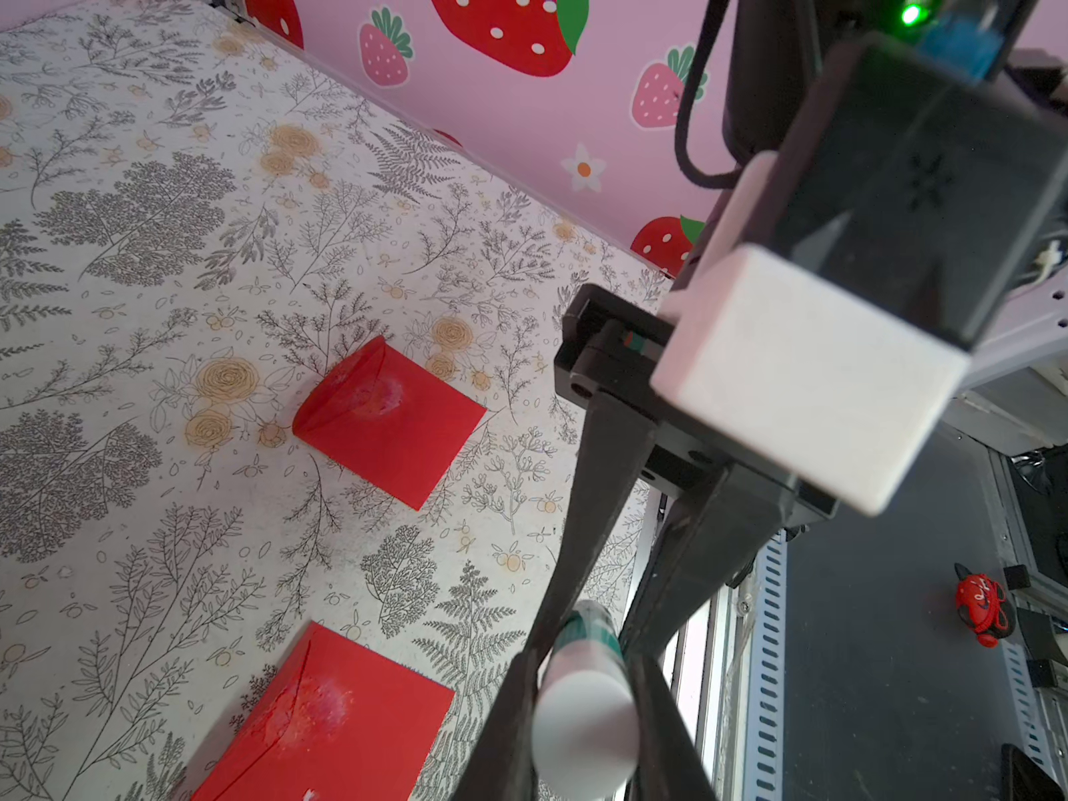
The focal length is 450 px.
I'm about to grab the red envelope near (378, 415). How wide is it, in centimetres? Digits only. 12.3
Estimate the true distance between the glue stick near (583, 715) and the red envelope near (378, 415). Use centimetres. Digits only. 35.8
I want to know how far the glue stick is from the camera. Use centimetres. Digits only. 7.6
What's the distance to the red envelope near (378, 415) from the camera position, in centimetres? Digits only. 37.9
